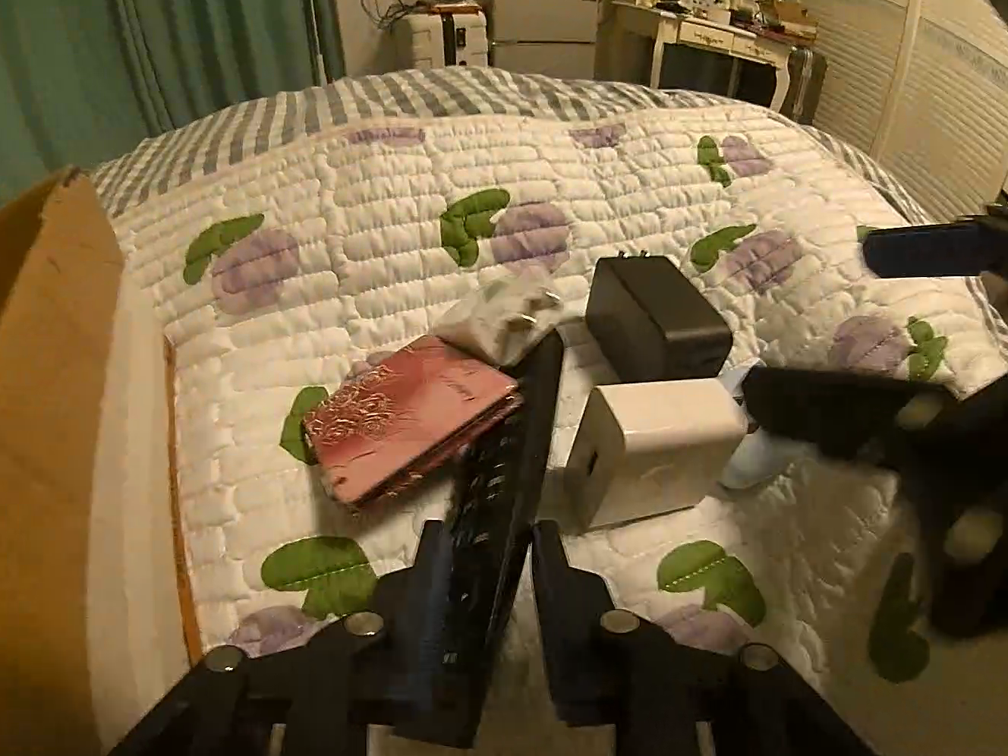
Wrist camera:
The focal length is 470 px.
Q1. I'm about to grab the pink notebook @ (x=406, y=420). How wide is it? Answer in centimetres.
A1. approx. 7.0 centimetres

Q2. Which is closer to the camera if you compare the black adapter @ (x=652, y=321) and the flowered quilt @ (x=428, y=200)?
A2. the black adapter

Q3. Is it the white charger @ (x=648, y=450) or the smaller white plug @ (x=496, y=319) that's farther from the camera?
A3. the smaller white plug

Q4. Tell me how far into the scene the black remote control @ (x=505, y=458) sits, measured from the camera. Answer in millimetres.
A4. approx. 149 millimetres

